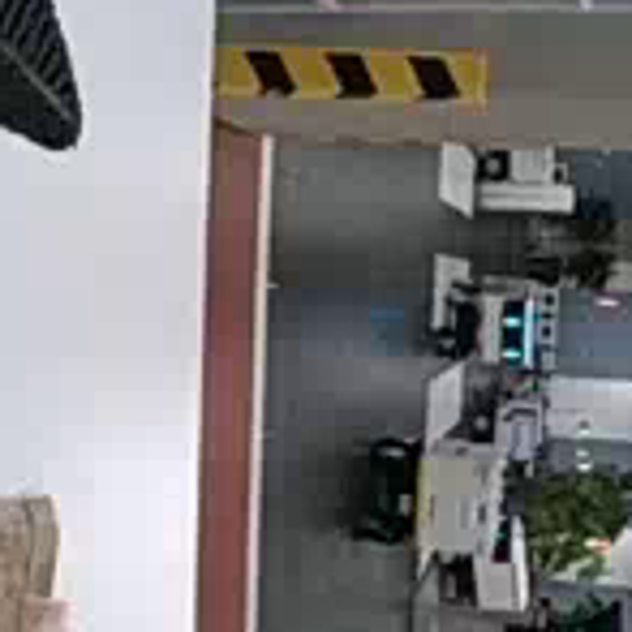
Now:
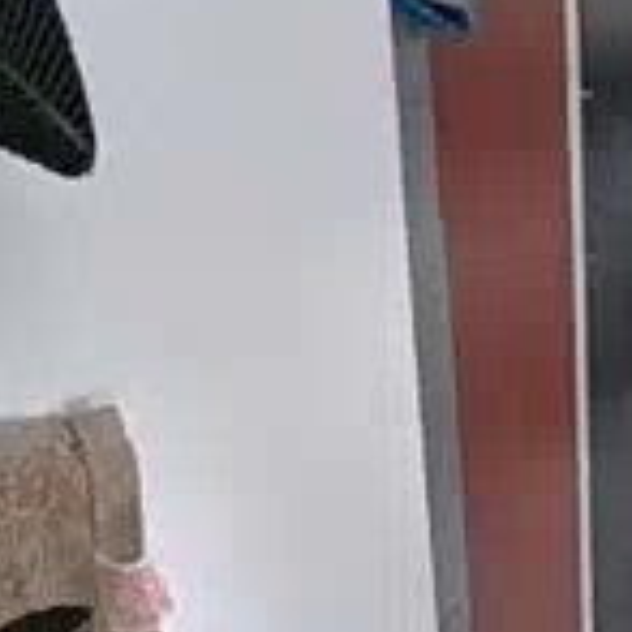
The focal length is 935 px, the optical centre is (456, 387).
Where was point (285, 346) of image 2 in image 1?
[131, 472]
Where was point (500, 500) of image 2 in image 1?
out of view
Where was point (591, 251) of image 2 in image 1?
[269, 429]
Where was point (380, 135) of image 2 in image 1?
[196, 334]
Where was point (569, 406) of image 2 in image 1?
[240, 577]
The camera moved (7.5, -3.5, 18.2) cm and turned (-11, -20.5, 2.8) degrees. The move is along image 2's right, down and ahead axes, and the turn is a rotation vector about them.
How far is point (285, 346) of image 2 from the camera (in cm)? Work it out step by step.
Match in image 1: (131, 472)
Lens distortion: small
With the camera's turn undone = (131, 472) rotated by (11, 20.5, -2.8) degrees = (478, 297)
Shift in x = 478 - 285 = 193 px
Pixels from centre = 478 - 456 = 22 px
Depth = (focal length * move right - pixels from centre * move ahead) / shift = (935 * 7.5 - 22 * 18.2) / 193 = (7012.5 - 400.4) / 193 = 6612.1 / 193 = 34.3 cm
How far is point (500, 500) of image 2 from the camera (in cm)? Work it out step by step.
Match in image 1: out of view, so can't triangulate
Depth ~ 266.3 cm
